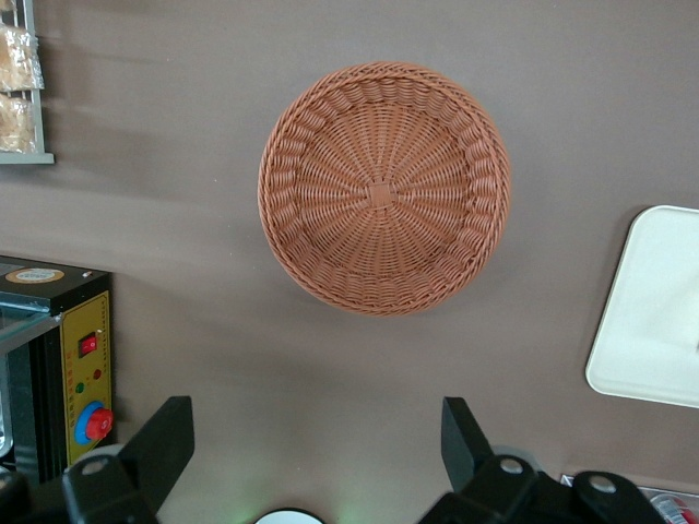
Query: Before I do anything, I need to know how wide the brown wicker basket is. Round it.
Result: 0.29 m.
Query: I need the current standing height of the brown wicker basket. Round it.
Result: 0.06 m.
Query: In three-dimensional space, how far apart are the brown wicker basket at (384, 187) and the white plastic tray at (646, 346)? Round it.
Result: 0.42 m.
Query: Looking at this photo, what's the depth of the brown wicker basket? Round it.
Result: 0.53 m.
